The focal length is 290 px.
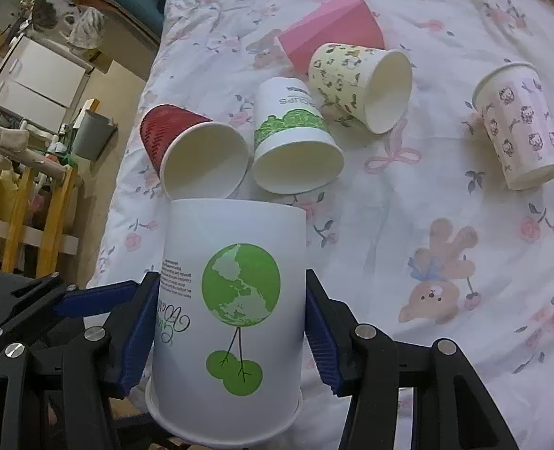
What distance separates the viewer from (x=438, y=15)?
22.1 centimetres

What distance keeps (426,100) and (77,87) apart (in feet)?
9.201

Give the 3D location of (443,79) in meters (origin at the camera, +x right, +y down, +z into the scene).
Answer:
(0.160, -0.127, 0.210)

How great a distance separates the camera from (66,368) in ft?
0.179

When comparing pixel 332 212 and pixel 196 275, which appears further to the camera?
pixel 332 212

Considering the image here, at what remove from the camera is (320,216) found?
9.43 inches

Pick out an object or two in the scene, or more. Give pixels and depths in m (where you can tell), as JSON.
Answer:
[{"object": "floral bedsheet", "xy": [453, 220], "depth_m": 0.186}, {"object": "pink kitten-print cup", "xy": [519, 126]}]

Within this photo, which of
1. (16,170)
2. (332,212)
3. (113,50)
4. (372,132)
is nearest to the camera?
(372,132)

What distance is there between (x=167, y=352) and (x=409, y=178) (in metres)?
0.203

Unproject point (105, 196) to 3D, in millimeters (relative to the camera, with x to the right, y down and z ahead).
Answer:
(-843, -135, 1253)

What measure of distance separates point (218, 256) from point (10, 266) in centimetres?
166.6

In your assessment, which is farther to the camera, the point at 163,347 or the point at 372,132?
the point at 372,132

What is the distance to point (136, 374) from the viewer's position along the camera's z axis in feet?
0.239

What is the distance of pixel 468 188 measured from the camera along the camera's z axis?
185mm

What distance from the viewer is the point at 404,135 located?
0.719 ft

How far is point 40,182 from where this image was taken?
1.674 meters

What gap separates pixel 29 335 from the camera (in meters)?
0.111

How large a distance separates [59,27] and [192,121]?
95.9cm
